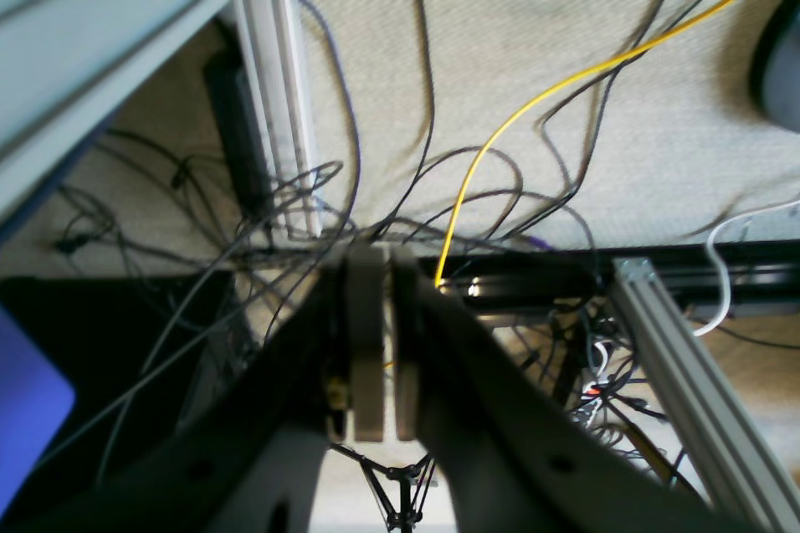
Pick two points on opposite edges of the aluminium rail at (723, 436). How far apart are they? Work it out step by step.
Real span ≈ 8.0 cm
Opposite edges: (690, 458), (749, 419)
Apparent span = √((749 − 690)² + (458 − 419)²) = 71 px
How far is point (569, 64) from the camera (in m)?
0.577
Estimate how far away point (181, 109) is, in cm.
61.8
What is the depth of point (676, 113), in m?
0.618
